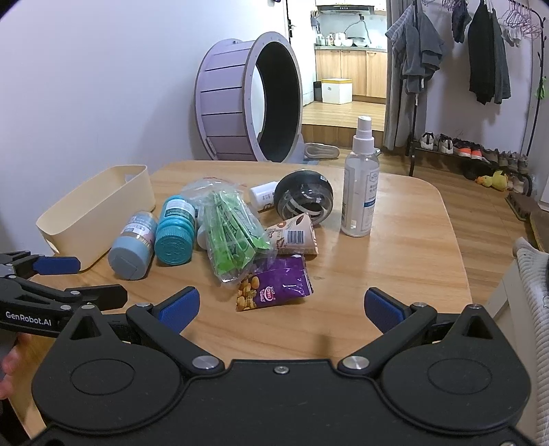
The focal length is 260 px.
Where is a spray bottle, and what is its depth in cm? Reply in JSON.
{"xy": [361, 163], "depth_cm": 25.2}
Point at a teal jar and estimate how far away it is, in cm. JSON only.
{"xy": [174, 242], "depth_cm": 26.4}
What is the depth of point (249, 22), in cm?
143.9
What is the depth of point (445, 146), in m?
1.445
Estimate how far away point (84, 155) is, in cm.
71.7
